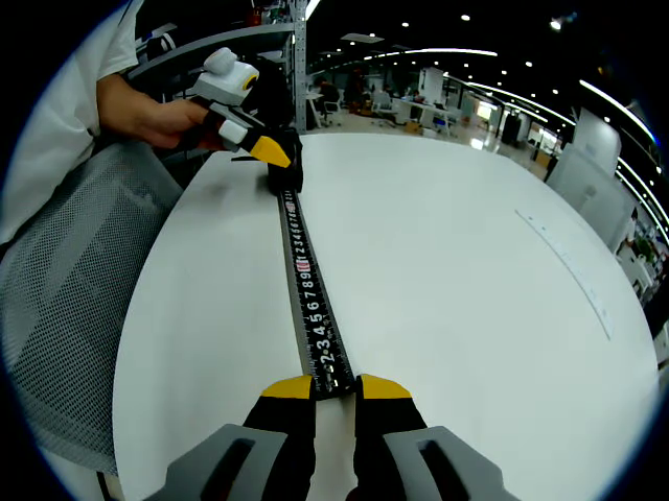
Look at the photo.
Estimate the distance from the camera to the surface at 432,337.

14.1 cm.

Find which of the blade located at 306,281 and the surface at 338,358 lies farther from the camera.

The blade located at 306,281.

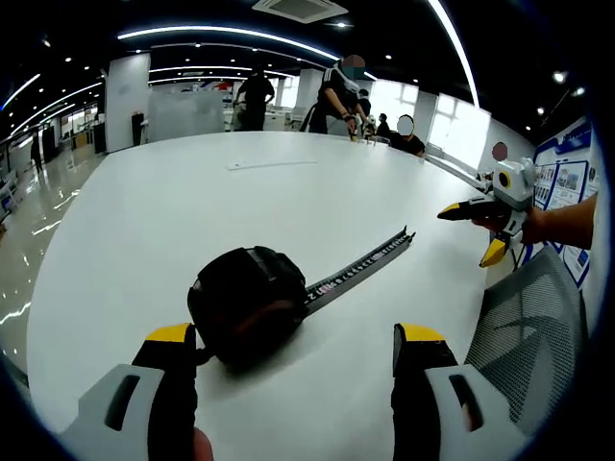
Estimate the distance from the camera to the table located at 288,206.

35.9 cm.

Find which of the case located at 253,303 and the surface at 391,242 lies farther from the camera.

The surface at 391,242.

